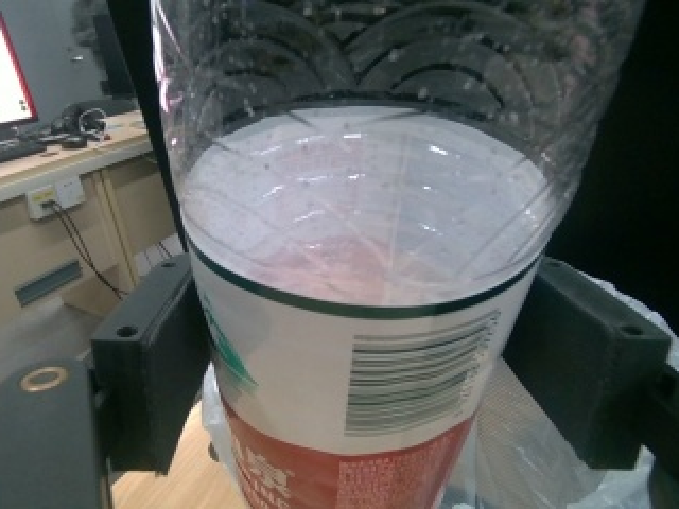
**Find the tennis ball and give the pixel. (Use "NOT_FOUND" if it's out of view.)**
NOT_FOUND

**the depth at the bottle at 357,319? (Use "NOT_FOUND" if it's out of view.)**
About 0.06 m.

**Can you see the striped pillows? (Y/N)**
N.

